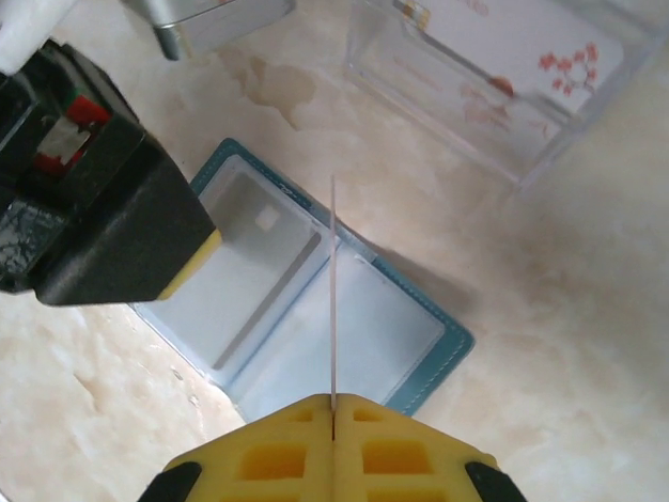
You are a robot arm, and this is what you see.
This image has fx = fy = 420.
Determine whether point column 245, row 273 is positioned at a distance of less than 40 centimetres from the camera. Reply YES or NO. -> YES.
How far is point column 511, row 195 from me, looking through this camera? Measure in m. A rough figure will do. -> 0.19
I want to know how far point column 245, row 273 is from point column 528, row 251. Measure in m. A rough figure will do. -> 0.13
